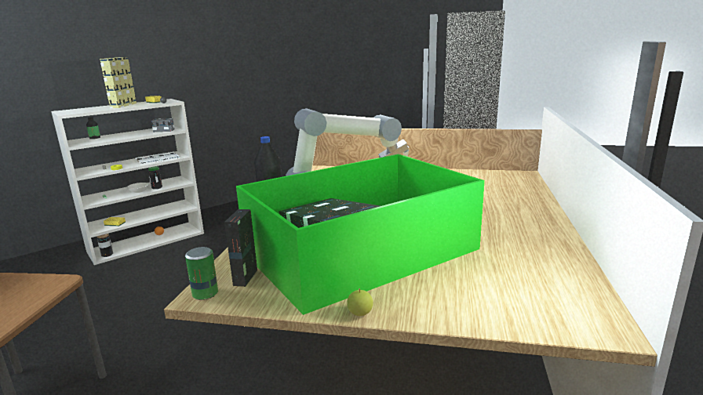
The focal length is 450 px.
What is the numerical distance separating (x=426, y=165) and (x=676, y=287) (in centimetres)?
79.0

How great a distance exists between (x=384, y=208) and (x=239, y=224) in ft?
1.224

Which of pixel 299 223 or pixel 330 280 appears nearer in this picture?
pixel 330 280

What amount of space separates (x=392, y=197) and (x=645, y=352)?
915 millimetres

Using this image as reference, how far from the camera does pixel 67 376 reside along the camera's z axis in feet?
6.159

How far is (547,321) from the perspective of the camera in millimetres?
1027

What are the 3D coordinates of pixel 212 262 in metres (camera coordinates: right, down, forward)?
(-0.351, 0.163, 1.146)

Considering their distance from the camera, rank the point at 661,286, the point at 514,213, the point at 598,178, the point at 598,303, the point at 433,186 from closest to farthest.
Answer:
the point at 661,286 → the point at 598,303 → the point at 598,178 → the point at 433,186 → the point at 514,213

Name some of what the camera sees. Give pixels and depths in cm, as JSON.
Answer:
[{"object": "box", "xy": [241, 247], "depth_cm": 117.7}, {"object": "can", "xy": [202, 273], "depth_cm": 112.9}]

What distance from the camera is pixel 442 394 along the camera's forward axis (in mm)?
1719

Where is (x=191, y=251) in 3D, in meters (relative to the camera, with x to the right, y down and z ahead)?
(-0.405, 0.138, 1.146)

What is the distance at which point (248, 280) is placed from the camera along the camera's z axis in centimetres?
123.0

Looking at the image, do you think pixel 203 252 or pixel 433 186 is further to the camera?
pixel 433 186

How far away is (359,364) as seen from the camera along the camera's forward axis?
188.9 centimetres

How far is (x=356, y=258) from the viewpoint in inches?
44.27

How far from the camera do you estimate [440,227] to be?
1.260 m

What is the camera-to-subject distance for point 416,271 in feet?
4.115

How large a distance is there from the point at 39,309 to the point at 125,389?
49.6cm
